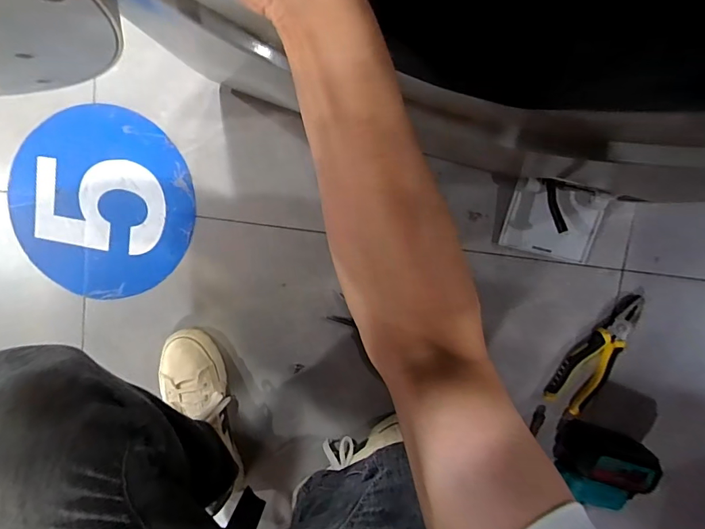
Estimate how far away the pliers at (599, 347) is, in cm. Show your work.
Edge pixels: (636, 292), (550, 400)
Physical size across the line of sight ≈ 20.1 cm
Size in the image = √((636 - 550)² + (400 - 292)²) = 138 px
Focal length ≈ 430 px
Depth = focal length · physical size / size in the image = 430 · 20.1 / 138 = 62.6 cm
